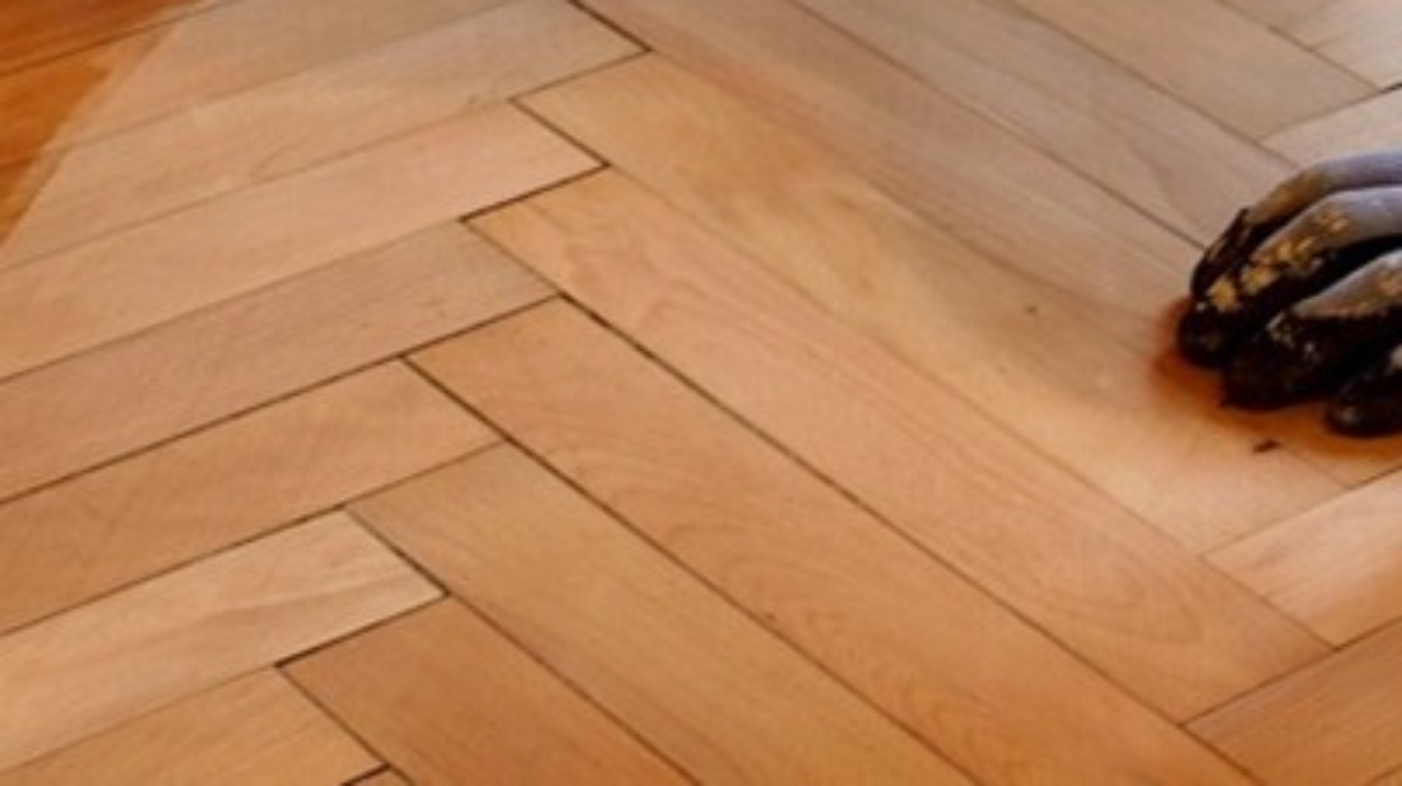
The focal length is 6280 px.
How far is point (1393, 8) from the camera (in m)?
2.699
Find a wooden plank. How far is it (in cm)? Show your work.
Position in the image: (902, 446)
Edge pixels: (534, 203), (1264, 676)
Span in pixels = √((1264 - 534)² + (676 - 203)²) = 870 px
Actual span ≈ 33.8 cm
Depth = focal length × actual span / span in pixels = 6280 × 33.8 / 870 = 244.0 cm
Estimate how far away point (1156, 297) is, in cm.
252.3
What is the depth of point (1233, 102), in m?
2.639
